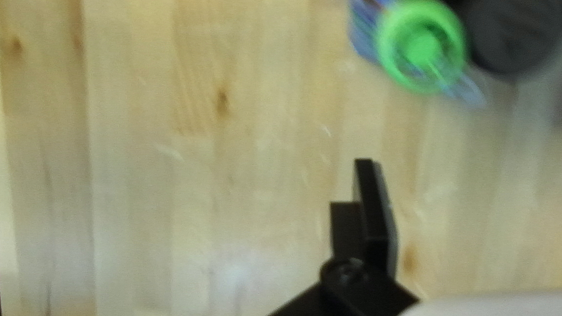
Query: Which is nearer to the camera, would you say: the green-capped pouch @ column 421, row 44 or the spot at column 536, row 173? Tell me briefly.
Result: The green-capped pouch @ column 421, row 44.
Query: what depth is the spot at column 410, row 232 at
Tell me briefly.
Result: 36.5 cm or so.
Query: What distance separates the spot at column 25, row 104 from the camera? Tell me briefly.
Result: The depth is 35.7 cm.
